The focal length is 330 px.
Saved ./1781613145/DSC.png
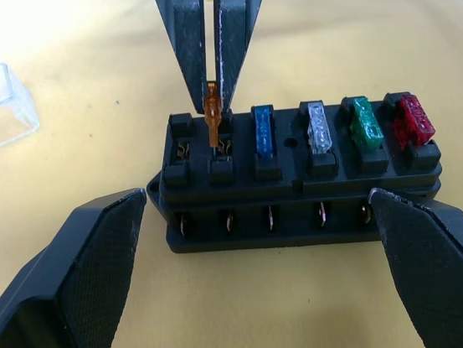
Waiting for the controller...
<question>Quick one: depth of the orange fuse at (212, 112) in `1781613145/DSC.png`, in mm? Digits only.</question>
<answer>111</answer>
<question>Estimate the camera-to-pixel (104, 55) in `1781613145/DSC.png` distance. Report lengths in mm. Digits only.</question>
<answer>213</answer>
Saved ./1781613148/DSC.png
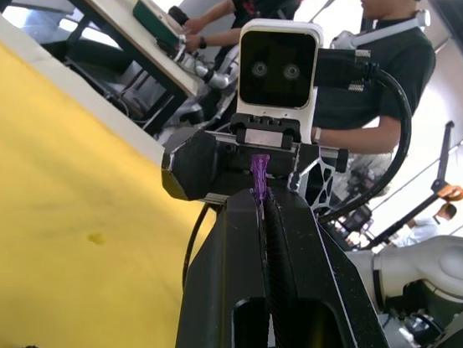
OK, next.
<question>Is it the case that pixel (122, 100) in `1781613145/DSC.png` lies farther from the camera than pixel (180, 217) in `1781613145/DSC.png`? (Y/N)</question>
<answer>Y</answer>
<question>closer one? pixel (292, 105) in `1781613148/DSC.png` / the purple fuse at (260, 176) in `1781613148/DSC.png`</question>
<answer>purple fuse at (260, 176) in `1781613148/DSC.png`</answer>
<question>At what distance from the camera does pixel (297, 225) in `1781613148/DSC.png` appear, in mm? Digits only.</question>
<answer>72</answer>
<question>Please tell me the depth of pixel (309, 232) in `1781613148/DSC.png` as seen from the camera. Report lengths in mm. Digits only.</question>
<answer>71</answer>
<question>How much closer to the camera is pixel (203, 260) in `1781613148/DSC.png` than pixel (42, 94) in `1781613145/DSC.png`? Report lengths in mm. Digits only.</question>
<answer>126</answer>
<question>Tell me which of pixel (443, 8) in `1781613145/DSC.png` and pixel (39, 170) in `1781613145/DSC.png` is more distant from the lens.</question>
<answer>pixel (443, 8) in `1781613145/DSC.png`</answer>
